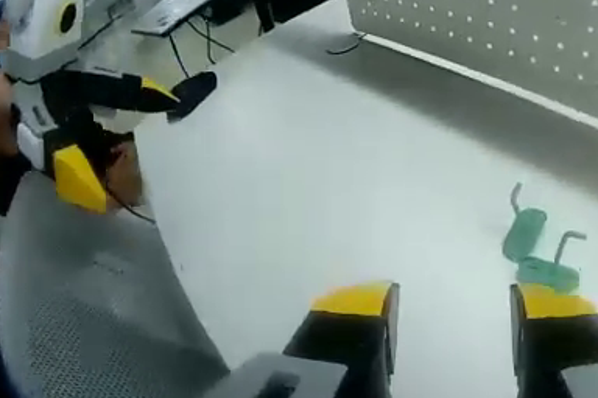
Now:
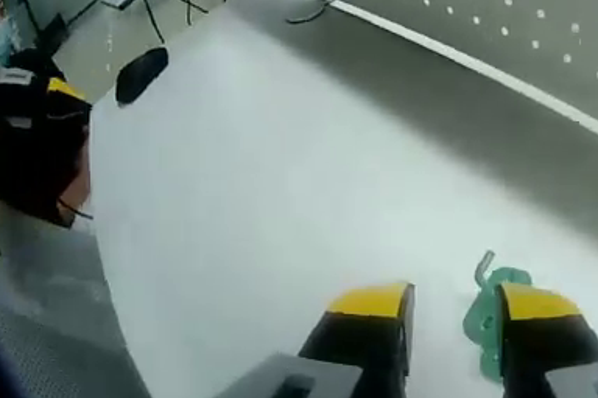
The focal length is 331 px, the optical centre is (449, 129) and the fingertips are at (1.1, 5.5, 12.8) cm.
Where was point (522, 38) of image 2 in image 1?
[531, 60]
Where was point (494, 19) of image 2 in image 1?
[506, 45]
